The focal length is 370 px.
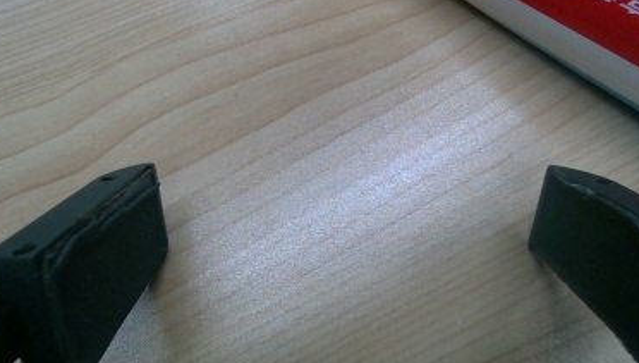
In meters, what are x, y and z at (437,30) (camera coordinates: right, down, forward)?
(0.040, -0.052, 0.127)

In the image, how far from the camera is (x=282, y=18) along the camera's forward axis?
0.128m

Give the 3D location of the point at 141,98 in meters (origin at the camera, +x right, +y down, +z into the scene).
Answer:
(-0.054, -0.025, 0.115)

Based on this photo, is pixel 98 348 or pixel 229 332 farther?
pixel 229 332

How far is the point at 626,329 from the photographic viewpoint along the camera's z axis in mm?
61

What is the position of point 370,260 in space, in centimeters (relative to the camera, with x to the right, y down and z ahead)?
(1.3, 2.1, 9.7)

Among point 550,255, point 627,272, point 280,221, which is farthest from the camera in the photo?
point 280,221

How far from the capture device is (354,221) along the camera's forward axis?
0.330 feet

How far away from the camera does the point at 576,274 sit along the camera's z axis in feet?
0.232

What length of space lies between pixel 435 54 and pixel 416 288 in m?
0.076

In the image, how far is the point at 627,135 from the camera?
11.2 centimetres

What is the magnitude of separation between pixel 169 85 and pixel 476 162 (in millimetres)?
96

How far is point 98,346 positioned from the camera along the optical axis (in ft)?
0.207

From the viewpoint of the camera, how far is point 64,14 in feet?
0.418

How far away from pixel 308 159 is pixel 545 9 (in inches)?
3.23

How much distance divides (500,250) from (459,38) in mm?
72

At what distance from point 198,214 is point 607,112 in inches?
5.02

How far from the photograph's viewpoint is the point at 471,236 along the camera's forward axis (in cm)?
9.9

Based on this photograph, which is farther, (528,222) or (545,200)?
(528,222)

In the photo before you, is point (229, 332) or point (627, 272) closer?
point (627, 272)

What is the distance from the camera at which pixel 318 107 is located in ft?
0.374

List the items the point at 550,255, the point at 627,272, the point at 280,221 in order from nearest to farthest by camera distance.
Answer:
1. the point at 627,272
2. the point at 550,255
3. the point at 280,221

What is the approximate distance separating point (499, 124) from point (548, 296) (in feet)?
0.166
